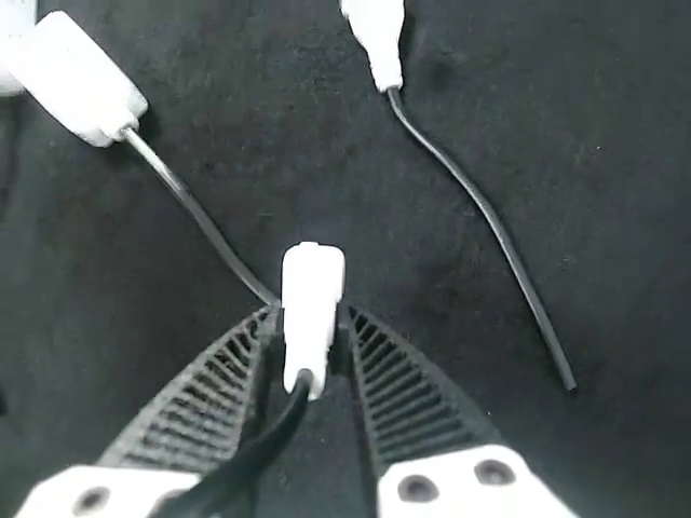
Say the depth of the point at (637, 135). 17.6 cm
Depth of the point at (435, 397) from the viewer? 9.5 cm
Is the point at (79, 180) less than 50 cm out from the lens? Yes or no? yes
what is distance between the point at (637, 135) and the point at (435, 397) 13.9 cm
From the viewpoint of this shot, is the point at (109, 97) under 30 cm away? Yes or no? yes
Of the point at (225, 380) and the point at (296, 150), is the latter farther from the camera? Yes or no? yes
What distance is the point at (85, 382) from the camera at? 18.7 cm
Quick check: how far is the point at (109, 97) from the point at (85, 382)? 11.1 cm
